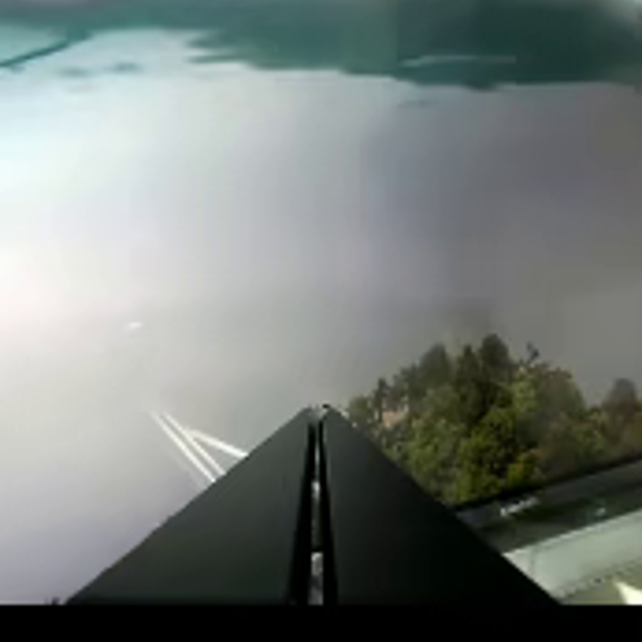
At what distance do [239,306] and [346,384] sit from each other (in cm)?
7.5

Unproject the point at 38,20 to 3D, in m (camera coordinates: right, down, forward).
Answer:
(-0.107, -0.115, 0.336)

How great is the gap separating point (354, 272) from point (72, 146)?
14.6 cm

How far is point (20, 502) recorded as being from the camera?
1.256 ft

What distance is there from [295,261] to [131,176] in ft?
0.286

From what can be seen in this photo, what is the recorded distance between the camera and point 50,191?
0.354m

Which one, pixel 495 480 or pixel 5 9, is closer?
pixel 5 9

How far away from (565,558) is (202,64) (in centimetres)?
36.5

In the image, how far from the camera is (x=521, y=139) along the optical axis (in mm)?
456

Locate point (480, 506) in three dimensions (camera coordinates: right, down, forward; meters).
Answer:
(0.092, 0.107, 0.516)

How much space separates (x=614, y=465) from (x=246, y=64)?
1.138 feet

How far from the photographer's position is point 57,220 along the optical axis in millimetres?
358

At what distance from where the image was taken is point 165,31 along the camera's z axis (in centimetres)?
35.8

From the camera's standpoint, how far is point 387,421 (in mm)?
465

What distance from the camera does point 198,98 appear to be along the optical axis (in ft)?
1.221

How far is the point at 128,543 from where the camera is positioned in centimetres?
41.3

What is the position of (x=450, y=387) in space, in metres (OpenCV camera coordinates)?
(0.069, 0.036, 0.479)

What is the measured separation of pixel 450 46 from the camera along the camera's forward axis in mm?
421

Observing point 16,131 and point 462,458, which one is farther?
point 462,458

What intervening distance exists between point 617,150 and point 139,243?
0.270 metres

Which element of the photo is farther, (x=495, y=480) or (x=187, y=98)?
(x=495, y=480)
